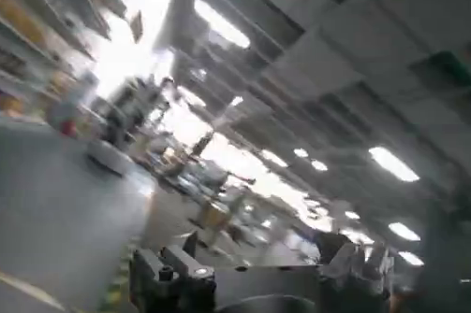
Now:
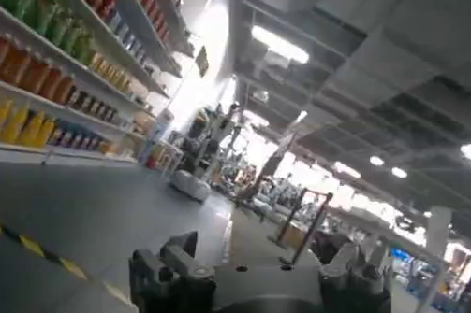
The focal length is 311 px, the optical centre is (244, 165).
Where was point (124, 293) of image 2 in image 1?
[0, 270]
